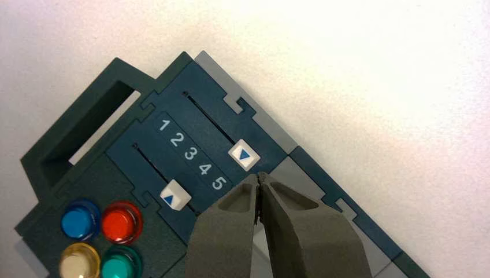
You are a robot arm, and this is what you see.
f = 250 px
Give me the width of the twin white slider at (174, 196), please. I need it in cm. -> 1.9 centimeters
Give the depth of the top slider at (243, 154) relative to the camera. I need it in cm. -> 16.9 centimeters
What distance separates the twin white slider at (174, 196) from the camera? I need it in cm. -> 16.7 centimeters
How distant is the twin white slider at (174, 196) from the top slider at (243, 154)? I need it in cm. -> 5.5 centimeters
